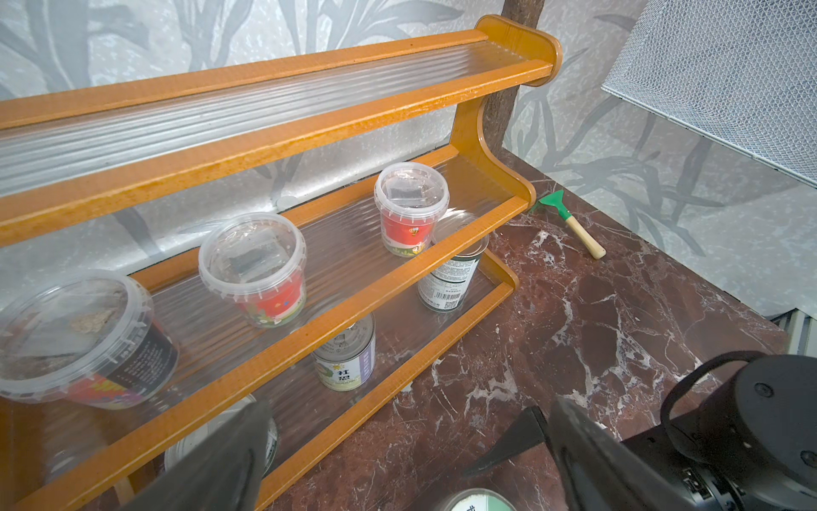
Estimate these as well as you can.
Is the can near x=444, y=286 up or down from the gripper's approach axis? down
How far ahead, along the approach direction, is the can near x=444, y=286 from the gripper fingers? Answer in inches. 9.9 inches
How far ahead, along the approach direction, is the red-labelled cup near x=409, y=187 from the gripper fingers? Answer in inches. 8.2 inches
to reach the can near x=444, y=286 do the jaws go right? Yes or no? yes
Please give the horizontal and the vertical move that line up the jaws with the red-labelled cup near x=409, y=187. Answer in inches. right by 0.1 inches, up by 0.7 inches
